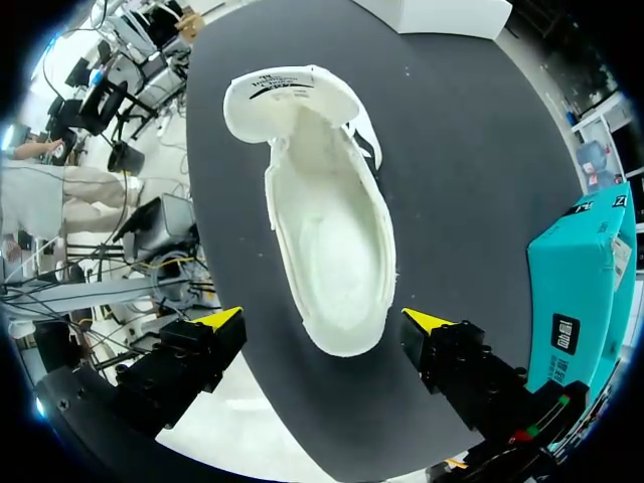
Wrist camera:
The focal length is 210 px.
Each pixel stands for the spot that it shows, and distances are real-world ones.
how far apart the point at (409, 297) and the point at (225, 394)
1.449m
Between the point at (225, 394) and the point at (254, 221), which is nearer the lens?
The point at (254, 221)
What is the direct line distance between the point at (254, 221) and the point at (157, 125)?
1.869m
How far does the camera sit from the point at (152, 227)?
0.753m
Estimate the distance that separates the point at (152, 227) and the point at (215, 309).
0.498m
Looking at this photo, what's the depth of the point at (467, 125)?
0.213m
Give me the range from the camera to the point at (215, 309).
0.897m
